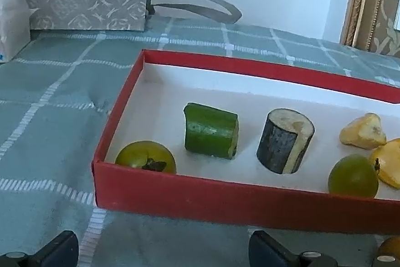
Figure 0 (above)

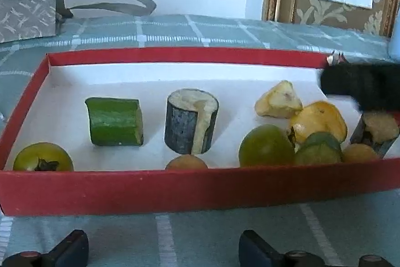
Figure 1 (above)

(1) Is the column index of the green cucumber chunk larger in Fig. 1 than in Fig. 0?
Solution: no
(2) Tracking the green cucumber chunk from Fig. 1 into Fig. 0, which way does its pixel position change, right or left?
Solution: right
